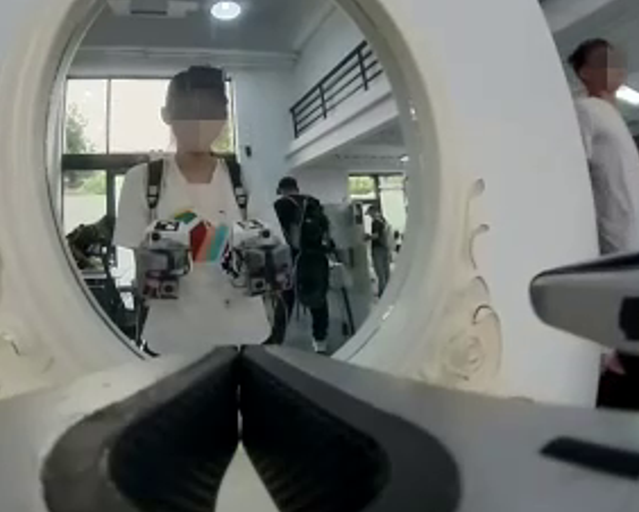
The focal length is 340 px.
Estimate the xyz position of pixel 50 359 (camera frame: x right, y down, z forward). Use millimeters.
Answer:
(-229, 106, 248)

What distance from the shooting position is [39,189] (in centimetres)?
23.4

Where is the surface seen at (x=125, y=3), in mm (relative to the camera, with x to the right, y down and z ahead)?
(-213, -287, 276)

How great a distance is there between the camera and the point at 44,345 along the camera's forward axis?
0.24 m

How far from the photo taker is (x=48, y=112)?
9.29 inches

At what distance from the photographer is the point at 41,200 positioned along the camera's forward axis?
0.24 metres

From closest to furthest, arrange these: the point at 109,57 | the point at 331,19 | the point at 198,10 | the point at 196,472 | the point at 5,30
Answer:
the point at 196,472 → the point at 5,30 → the point at 109,57 → the point at 198,10 → the point at 331,19

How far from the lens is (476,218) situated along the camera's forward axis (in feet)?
1.56

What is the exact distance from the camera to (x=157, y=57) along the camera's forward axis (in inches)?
12.47

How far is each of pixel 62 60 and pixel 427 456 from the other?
0.39m

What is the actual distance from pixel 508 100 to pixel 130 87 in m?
0.61

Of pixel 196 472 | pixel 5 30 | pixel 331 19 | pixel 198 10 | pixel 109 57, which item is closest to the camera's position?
pixel 196 472

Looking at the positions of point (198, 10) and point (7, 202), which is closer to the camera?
point (7, 202)

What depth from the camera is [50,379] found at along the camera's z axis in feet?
0.83

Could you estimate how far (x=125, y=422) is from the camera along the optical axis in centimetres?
6.3

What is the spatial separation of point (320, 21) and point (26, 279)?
0.48 meters

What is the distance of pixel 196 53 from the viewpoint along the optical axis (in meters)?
0.34

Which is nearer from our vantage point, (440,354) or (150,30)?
(150,30)

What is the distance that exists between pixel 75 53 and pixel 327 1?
354 millimetres

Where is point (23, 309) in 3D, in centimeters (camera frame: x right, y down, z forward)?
(-25.1, 6.2, 23.4)

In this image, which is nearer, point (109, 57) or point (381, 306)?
point (109, 57)

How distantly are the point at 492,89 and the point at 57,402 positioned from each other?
65.8 cm

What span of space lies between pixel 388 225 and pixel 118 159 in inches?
13.54
